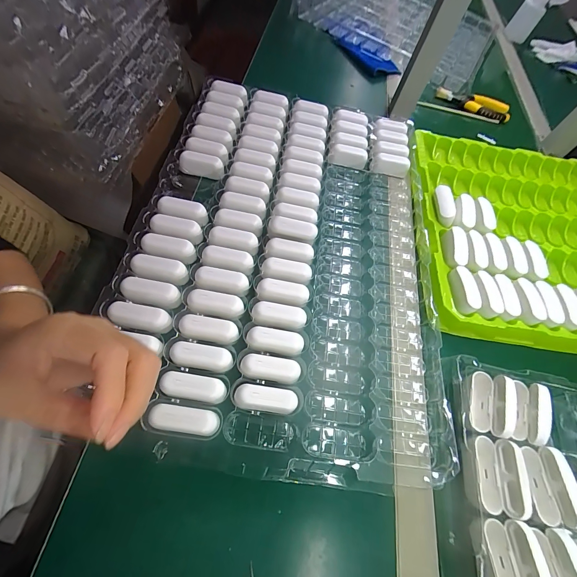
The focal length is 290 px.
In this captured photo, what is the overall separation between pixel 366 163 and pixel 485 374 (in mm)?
360

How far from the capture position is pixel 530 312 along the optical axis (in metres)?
0.382

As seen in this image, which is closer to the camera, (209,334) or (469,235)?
(209,334)

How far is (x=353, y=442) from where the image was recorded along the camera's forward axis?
0.308 metres

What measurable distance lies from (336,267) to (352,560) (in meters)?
0.308

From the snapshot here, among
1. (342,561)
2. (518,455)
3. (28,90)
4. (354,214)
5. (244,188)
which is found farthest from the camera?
(28,90)

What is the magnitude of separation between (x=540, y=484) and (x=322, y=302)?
0.966ft

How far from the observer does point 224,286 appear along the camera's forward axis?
1.125 ft

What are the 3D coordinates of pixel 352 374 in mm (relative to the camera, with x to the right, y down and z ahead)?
(74, 99, 341)

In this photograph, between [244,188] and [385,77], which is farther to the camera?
[385,77]

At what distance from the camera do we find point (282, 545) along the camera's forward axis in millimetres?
265

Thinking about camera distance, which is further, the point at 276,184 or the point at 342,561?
the point at 276,184

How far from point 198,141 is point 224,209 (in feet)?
0.452

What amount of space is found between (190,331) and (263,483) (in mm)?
165

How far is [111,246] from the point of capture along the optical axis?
0.974 meters

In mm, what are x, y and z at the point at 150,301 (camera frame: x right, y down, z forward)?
(-151, 14, 321)

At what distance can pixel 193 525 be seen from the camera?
0.878ft

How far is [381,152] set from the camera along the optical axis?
496mm

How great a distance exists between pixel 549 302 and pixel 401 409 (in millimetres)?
261

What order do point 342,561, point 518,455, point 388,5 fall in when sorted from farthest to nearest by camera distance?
point 388,5 > point 518,455 > point 342,561

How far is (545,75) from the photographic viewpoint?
0.813m

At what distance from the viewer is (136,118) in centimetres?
85.5

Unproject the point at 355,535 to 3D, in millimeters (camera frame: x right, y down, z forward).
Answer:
(63, 232, 276)
